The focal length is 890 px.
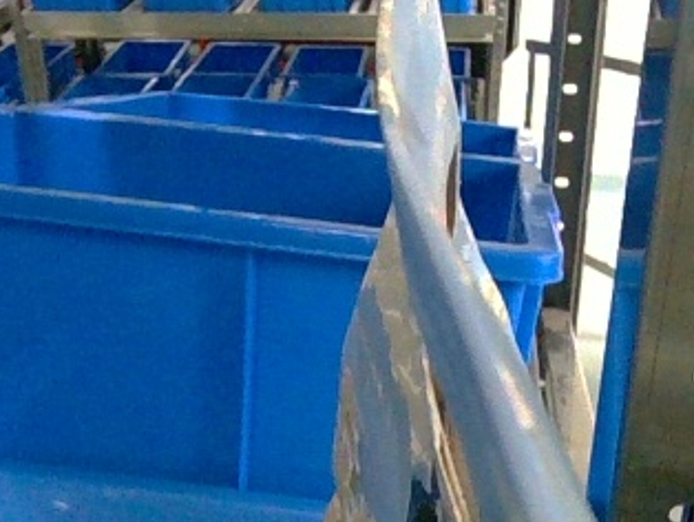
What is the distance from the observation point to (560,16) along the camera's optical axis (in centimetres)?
86.1

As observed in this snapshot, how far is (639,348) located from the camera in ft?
0.81

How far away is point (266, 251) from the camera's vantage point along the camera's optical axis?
42.2 cm

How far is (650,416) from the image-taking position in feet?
0.83

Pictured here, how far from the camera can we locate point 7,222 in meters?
0.44

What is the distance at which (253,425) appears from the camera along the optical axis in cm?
44.6

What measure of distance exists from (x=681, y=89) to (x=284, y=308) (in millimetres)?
245

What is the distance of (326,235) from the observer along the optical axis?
0.41 m

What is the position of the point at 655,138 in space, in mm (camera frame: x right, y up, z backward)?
(82, 32, -235)

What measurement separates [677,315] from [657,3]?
83 millimetres

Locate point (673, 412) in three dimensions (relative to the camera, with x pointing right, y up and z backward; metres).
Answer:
(0.094, -0.044, -0.251)

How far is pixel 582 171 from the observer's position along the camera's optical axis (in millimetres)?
879

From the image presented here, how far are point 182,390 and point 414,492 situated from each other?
1.193ft

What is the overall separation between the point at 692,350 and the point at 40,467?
35.6 centimetres

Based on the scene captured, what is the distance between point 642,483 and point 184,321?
24.9 centimetres

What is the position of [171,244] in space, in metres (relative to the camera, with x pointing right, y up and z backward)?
(-0.084, 0.007, -0.431)

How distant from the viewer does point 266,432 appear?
44.7 cm
